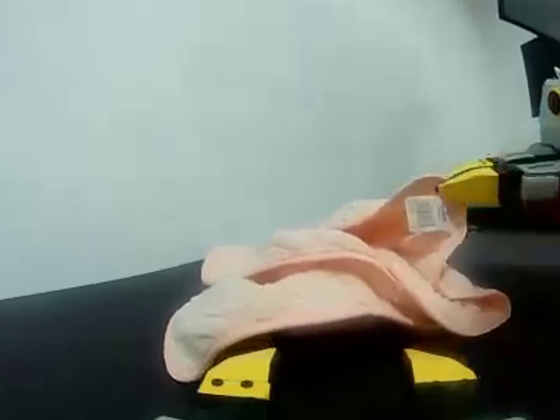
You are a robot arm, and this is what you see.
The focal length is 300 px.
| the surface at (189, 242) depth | 57.0cm. |
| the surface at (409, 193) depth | 20.7cm. |
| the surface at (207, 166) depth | 59.1cm. |
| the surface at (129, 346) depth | 21.2cm. |
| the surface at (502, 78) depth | 165.2cm. |
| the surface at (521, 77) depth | 167.2cm. |
